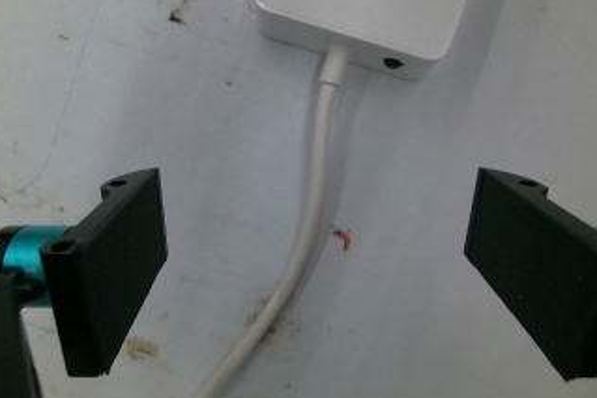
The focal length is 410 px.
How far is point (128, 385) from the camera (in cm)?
20.1
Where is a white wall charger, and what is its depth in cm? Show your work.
Pixel: (380, 8)
Opposite edges: (261, 21), (457, 21)
Span in pixels = 457 - 261 = 196 px
True span ≈ 8.3 cm
Distance from the camera = focal length · true span / span in pixels = 410 · 8.3 / 196 = 17.4 cm
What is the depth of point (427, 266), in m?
0.19
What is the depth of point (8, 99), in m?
0.20
